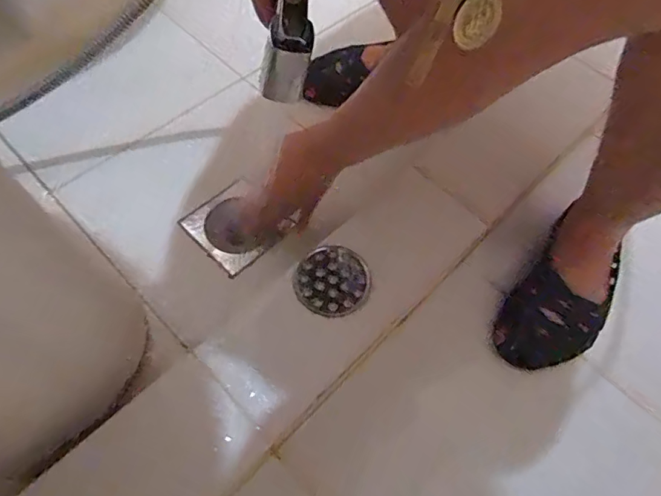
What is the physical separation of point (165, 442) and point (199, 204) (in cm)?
32.8

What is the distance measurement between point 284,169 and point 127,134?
0.910ft

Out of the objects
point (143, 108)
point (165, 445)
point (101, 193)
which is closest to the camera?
point (101, 193)

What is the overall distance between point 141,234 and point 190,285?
0.09 metres

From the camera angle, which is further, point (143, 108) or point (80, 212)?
point (143, 108)

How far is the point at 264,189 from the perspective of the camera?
1.892 feet

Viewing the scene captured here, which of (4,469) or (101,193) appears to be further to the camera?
(101,193)

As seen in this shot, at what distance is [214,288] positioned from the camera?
0.52 metres

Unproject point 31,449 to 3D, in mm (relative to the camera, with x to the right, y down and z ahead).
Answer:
(-261, 175, 407)

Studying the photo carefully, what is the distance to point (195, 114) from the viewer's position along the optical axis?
2.070 ft

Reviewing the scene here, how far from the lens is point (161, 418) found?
64.4 cm

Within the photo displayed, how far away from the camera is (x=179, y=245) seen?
21.42 inches

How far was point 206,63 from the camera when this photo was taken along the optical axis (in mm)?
710

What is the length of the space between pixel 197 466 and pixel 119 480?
0.10 meters

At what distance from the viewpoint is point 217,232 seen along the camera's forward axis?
1.822 ft

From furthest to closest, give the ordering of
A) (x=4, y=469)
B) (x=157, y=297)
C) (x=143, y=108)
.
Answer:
(x=143, y=108) → (x=157, y=297) → (x=4, y=469)

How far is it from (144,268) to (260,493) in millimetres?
328

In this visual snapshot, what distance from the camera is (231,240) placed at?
550mm

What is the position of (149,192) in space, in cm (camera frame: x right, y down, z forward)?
(-22.1, -6.8, 57.1)

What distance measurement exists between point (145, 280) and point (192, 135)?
212 mm

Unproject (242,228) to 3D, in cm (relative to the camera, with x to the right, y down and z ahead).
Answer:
(-10.5, -2.3, 55.6)

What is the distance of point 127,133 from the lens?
2.275 feet

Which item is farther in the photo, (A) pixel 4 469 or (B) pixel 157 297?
(B) pixel 157 297
